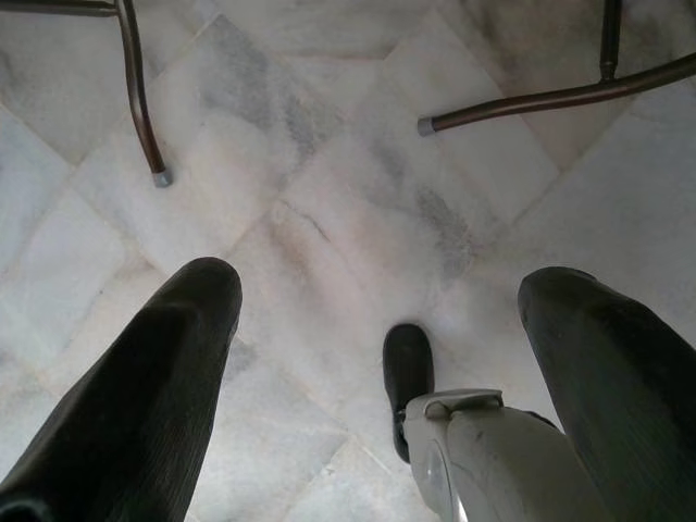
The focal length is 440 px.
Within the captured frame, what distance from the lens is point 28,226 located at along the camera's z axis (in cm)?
66.9

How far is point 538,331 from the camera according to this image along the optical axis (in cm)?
9.5

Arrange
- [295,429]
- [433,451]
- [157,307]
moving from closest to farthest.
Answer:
1. [157,307]
2. [433,451]
3. [295,429]

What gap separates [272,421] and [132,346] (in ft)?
2.02

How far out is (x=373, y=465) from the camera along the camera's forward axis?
625 millimetres

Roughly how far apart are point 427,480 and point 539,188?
1.477ft

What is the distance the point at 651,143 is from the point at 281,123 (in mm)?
538

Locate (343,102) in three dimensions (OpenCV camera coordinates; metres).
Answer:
(-0.012, -0.235, 0.656)

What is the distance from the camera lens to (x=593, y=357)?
0.07 meters

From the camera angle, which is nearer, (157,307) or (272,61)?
(157,307)

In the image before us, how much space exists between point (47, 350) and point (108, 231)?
0.20m

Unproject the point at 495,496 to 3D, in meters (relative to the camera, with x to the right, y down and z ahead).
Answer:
(0.065, 0.106, 0.200)

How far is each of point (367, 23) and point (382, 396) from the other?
550 mm

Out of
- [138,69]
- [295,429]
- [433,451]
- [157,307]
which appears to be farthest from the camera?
[295,429]

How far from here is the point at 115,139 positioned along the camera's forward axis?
66.7cm

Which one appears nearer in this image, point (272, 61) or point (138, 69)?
point (138, 69)

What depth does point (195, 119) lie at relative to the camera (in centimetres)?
66.4

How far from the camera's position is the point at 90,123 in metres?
0.67

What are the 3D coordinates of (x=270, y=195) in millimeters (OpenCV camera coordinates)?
(-119, -98, 654)

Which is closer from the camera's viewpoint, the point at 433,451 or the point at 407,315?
the point at 433,451

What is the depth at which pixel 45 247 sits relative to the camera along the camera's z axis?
0.67 metres

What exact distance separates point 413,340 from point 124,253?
1.453 feet

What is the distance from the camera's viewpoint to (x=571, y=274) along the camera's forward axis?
9.5 centimetres
